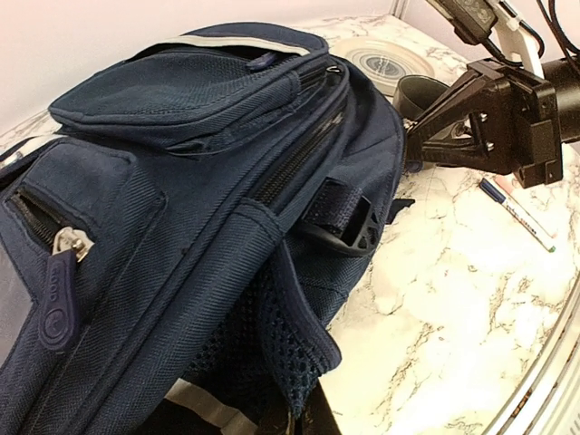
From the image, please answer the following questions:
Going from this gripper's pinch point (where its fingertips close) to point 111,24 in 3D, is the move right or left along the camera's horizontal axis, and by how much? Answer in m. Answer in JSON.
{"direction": "left", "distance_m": 0.319}

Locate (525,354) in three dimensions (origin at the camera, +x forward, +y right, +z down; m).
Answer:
(0.237, 0.240, 0.137)

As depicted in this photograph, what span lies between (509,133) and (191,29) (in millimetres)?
569

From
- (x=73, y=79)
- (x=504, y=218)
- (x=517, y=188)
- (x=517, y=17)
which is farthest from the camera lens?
(x=73, y=79)

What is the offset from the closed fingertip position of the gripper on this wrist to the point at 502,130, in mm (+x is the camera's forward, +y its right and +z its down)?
(62, 128, -111)

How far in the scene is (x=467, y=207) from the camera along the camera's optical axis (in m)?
0.33

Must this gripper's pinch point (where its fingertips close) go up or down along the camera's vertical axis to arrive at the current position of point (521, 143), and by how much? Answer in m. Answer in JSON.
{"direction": "up", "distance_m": 0.102}

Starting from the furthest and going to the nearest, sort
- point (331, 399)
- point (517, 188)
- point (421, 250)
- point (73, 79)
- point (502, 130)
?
point (73, 79) > point (517, 188) > point (421, 250) > point (331, 399) > point (502, 130)

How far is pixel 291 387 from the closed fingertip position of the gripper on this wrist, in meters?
0.02

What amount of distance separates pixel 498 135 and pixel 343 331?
0.19 m

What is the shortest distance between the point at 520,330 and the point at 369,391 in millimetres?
183

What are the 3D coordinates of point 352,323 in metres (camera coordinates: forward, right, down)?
(0.252, 0.050, 0.086)

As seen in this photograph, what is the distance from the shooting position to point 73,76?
40.6cm

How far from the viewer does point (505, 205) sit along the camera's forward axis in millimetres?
338

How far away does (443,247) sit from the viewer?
0.979ft

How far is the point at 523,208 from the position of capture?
1.117ft

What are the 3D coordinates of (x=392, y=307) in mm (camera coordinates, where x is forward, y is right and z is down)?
(261, 88, 76)

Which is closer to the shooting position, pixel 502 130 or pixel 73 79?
pixel 502 130

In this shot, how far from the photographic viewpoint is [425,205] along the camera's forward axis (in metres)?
0.33

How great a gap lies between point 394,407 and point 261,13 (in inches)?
27.36

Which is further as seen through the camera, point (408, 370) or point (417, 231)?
point (417, 231)

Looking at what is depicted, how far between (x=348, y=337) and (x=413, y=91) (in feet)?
0.94

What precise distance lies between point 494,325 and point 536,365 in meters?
0.07

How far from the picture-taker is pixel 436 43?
0.61 meters

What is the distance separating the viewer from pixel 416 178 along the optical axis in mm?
347

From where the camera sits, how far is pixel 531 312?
262mm
